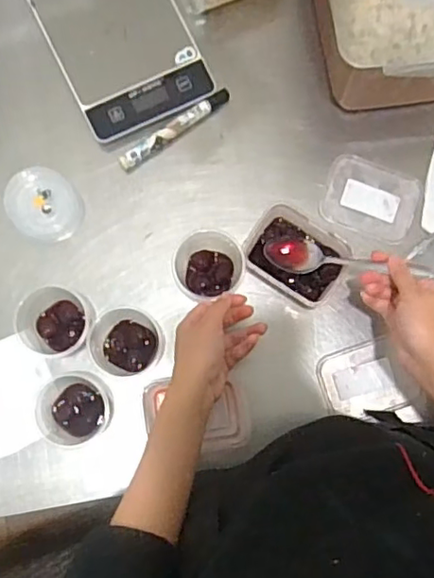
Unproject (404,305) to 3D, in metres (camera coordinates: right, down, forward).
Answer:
(0.174, 0.018, 0.548)

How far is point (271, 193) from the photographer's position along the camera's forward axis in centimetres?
70.4

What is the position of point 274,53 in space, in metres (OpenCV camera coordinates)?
(0.068, -0.261, 0.711)

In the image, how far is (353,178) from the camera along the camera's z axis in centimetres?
70.1

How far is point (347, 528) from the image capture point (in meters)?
0.42

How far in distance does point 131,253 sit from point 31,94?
0.21m

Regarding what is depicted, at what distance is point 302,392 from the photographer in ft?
2.15

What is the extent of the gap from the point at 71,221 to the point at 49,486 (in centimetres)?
29.1

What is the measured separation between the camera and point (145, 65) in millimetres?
719

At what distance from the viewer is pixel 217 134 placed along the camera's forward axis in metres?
0.71

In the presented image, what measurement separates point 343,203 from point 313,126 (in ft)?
0.31

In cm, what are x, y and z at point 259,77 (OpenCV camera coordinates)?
(5.1, -23.4, 71.1)

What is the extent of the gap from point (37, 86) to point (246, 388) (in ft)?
1.35

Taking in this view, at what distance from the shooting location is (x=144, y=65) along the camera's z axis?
28.29 inches

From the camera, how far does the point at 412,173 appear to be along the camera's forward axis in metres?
0.72

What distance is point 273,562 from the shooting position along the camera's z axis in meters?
0.43
